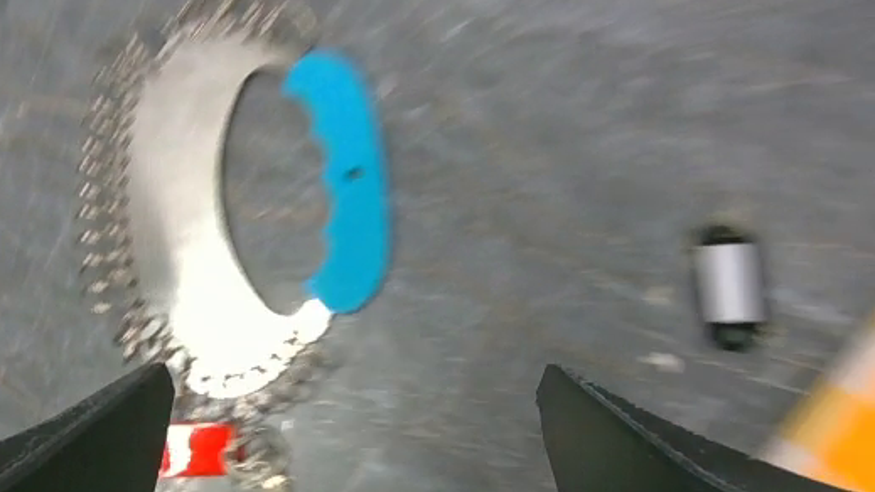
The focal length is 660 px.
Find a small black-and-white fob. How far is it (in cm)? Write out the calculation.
Position in the image: (727, 256)
Opposite edges: (724, 225), (736, 349)
Size in the image = √((736 - 724)² + (349 - 225)²) = 125 px
Actual size ≈ 4.8 cm
Depth = focal length × actual size / size in the image = 660 × 4.8 / 125 = 25.3 cm
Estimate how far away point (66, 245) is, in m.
0.303
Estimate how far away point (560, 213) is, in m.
0.268
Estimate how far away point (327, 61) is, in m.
0.295
